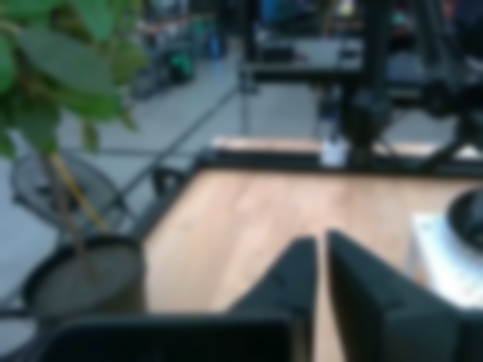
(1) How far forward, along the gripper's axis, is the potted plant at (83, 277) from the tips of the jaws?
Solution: 20.7cm
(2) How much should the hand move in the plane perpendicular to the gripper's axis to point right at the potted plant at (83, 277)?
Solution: 23.9cm to the left, then 16.6cm down
